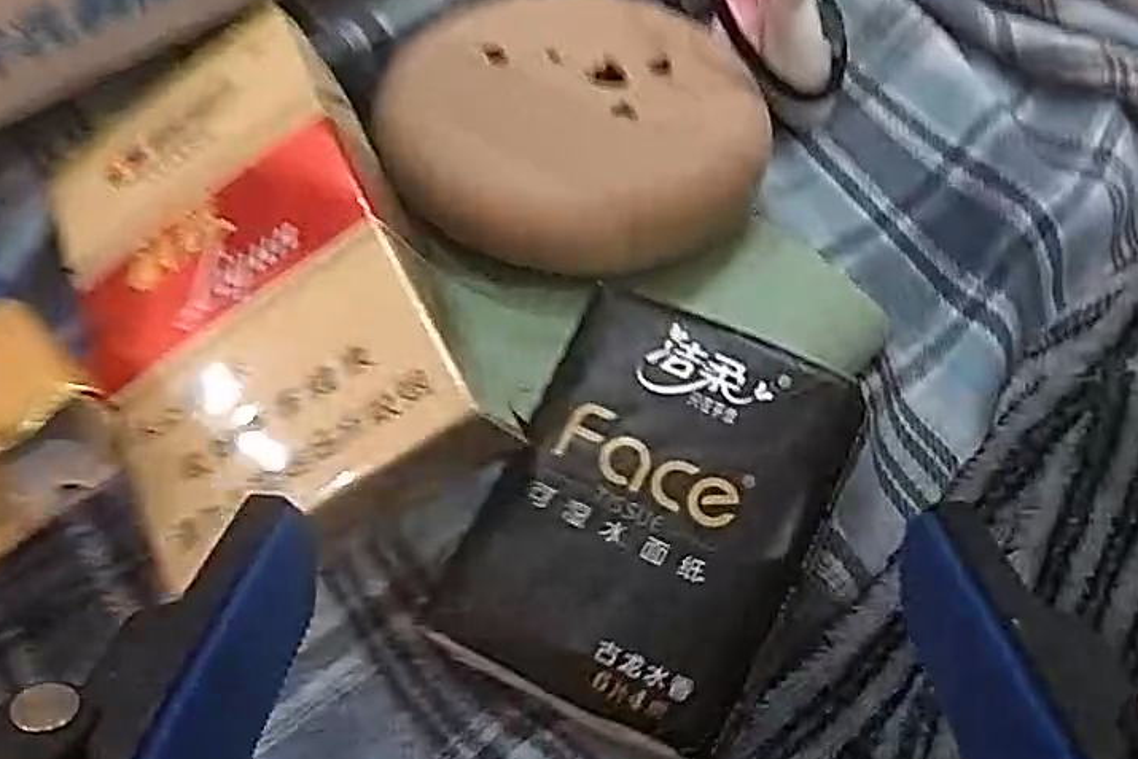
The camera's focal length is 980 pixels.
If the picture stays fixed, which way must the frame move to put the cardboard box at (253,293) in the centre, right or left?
Left.
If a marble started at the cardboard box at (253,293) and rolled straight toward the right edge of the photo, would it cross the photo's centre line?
Yes.
